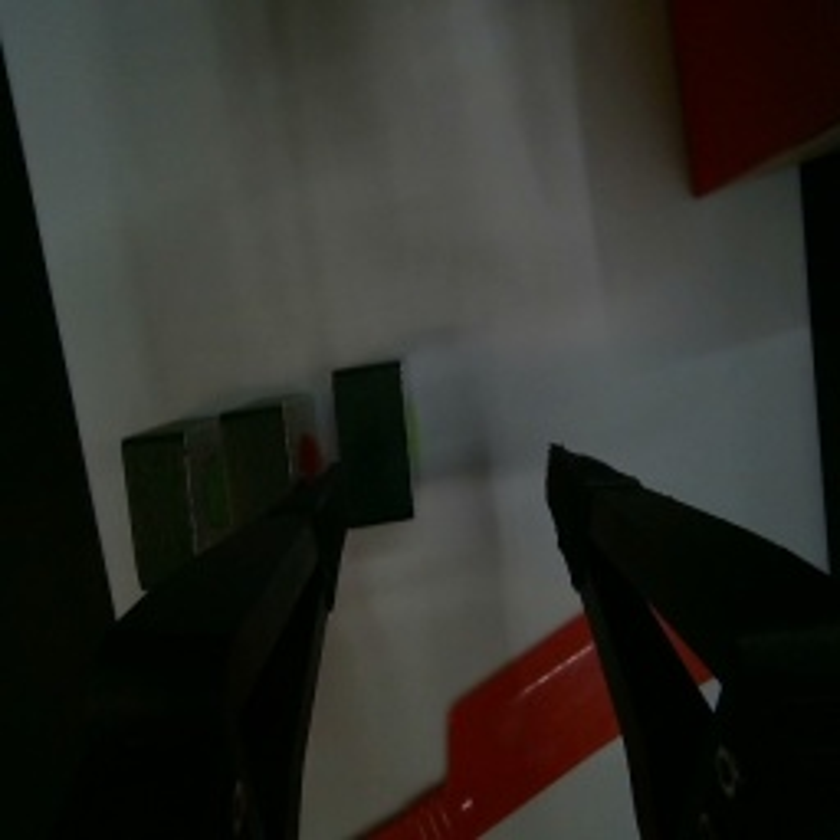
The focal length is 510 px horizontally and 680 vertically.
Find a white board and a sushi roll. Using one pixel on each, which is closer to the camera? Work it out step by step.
White board: pixel (497, 264), depth ≈ 18.7 cm
Sushi roll: pixel (369, 444), depth ≈ 16.1 cm
Depths: 16.1 < 18.7
Answer: sushi roll
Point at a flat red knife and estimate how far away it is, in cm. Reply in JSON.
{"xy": [516, 743], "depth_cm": 20.2}
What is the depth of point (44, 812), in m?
0.206
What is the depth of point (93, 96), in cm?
18.4
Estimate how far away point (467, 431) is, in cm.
19.3
